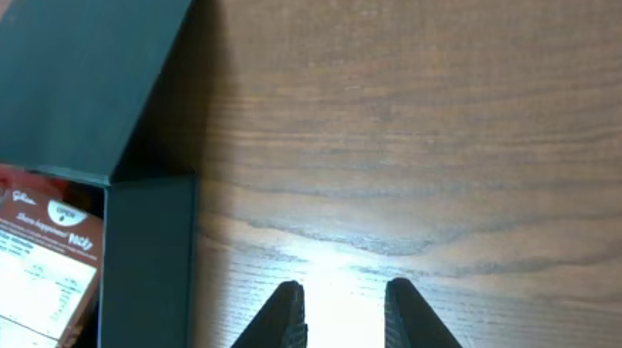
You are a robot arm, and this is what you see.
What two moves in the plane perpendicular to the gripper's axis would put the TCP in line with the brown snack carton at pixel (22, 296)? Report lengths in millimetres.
Left: 206 mm, down: 141 mm
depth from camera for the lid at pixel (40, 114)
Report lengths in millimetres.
318 mm
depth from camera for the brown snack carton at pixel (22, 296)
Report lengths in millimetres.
296 mm
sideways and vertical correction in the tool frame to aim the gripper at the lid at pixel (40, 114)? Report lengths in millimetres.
Left: 208 mm, down: 42 mm
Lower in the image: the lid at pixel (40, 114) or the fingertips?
The fingertips
